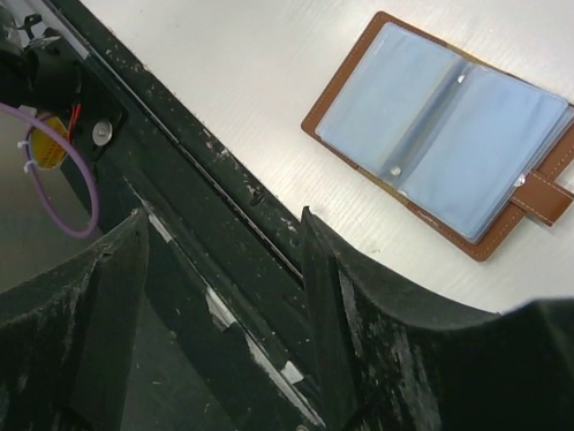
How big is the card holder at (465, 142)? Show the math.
Real span ~ 17.1 cm
Opposite edges: (346, 59), (566, 208)
Span in the image = sqrt((566 - 346)**2 + (208 - 59)**2) = 266 px
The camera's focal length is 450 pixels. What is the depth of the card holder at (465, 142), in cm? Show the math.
Distance = focal length * real span / span in the image = 450 * 17.1 / 266 = 28.9 cm
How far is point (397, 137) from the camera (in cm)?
30.5
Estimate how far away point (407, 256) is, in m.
0.302
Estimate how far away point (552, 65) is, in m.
0.268
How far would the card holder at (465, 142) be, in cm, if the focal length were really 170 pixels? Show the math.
Distance = focal length * real span / span in the image = 170 * 17.1 / 266 = 10.9 cm
